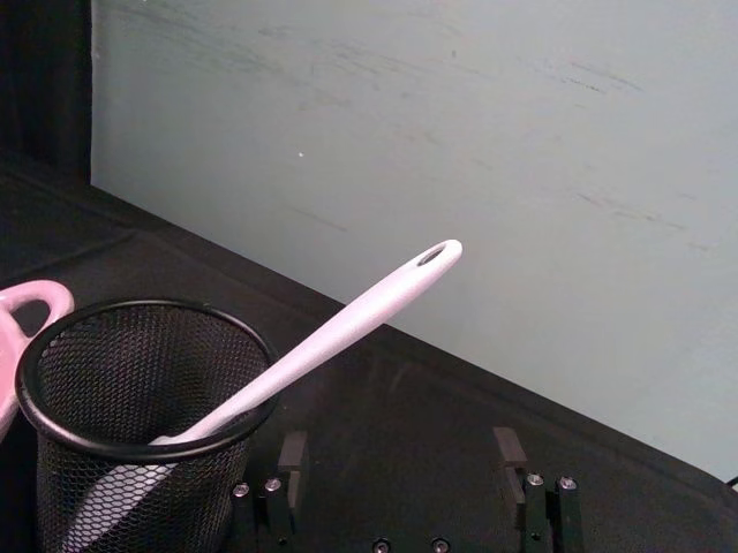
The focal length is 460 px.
**How far from the camera would you say the surface at (326, 139) is? Answer in centimeters.**
I'd say 71.4 cm.

**Which is nearest the camera out of the surface at (93, 372) and the surface at (341, 326)?**
The surface at (341, 326) is closest.

**I need to know: is the surface at (437, 57) over 84 cm from the camera? (Y/N)**
N.

**Depth estimate for the surface at (714, 73), please. Answer in centimeters.**
Somewhere near 54.0 cm.

